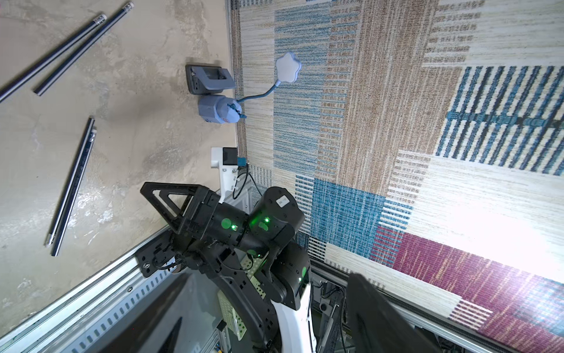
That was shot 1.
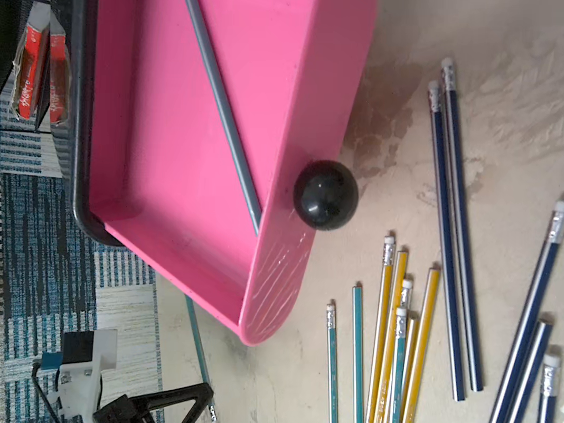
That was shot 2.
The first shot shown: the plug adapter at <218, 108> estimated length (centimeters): 10
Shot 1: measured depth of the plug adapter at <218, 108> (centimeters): 44
